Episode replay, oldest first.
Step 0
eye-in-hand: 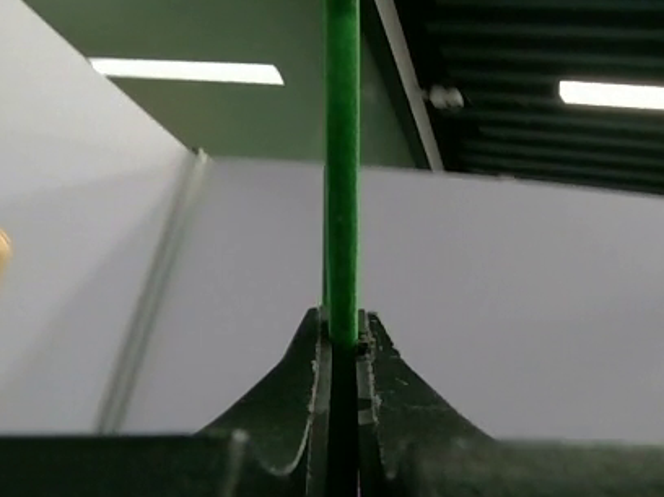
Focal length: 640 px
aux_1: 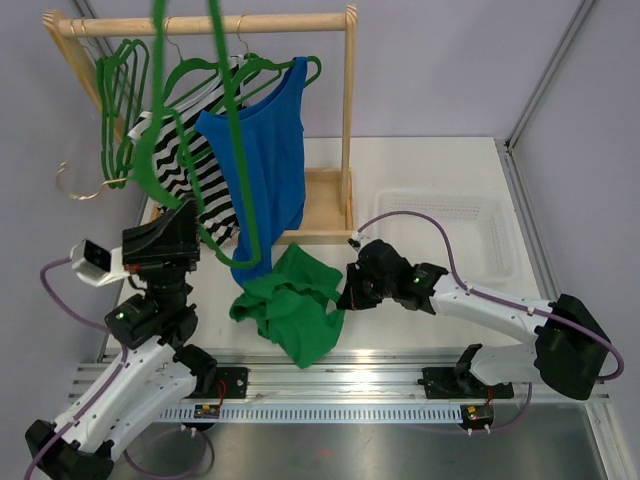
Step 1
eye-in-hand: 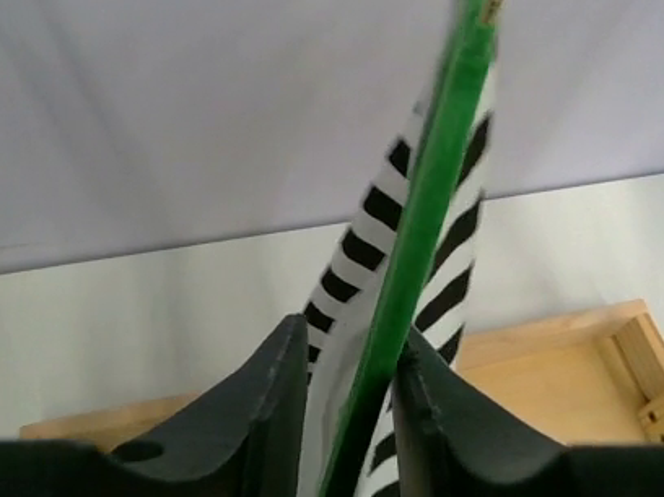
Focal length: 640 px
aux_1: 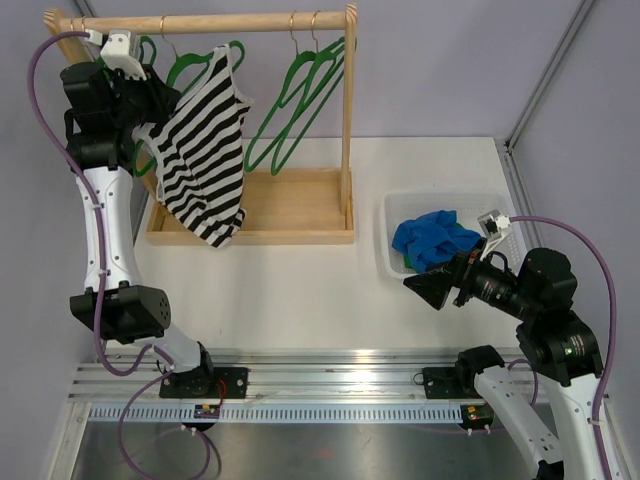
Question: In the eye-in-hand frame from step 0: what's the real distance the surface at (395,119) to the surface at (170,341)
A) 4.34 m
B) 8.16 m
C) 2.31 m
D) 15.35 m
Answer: C

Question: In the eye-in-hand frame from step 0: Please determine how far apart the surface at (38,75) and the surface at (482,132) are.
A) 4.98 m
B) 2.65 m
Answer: B

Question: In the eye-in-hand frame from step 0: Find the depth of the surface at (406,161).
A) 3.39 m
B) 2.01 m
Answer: A

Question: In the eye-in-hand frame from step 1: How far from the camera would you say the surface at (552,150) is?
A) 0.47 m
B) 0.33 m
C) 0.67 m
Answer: C

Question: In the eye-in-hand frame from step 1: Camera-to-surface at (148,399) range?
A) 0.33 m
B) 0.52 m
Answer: B

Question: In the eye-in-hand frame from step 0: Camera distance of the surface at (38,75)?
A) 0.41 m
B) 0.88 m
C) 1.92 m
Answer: B

